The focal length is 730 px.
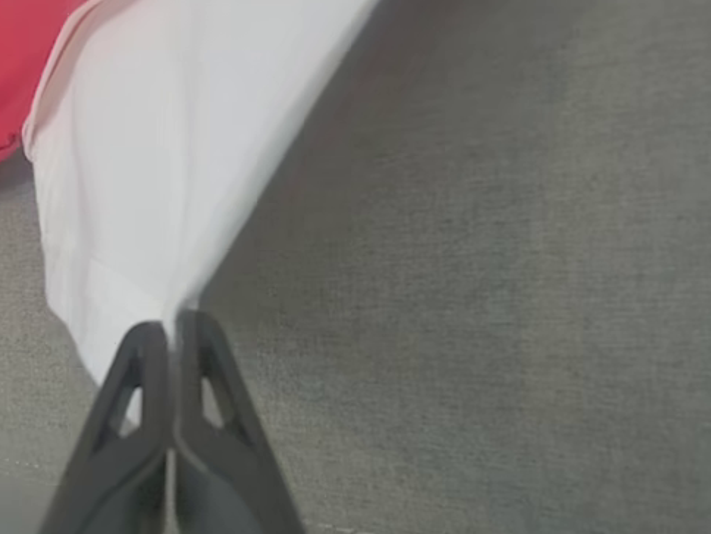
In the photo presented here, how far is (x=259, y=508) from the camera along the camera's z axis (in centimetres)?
7.0

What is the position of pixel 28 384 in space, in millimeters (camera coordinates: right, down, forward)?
(-116, 44, 247)

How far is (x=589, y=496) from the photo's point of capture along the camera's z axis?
0.545ft

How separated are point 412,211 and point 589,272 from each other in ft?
0.13

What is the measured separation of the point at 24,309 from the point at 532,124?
18.1cm

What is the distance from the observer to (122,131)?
0.16 m

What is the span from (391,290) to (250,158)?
0.194ft

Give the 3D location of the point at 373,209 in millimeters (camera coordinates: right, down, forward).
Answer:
(4, -14, 188)

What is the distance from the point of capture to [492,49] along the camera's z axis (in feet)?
0.59

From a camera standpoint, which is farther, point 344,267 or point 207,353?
point 344,267

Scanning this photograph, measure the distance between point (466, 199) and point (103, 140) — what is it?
0.279 ft

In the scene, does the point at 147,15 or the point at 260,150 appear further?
the point at 147,15

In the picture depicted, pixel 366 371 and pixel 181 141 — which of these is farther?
pixel 366 371

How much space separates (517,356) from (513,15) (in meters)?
0.08

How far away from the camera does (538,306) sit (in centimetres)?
17.1

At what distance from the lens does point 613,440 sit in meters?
0.16

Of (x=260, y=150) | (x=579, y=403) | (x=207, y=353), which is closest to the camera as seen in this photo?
(x=207, y=353)

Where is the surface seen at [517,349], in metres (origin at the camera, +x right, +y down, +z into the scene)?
(0.033, 0.017, 0.173)

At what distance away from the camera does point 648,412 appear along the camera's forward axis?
0.532 feet

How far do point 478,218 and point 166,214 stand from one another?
2.86 inches

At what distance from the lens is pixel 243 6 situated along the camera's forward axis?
0.16 meters

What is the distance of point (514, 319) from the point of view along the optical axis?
0.17 m

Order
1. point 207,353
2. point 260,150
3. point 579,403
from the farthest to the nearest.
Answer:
point 579,403 > point 260,150 > point 207,353
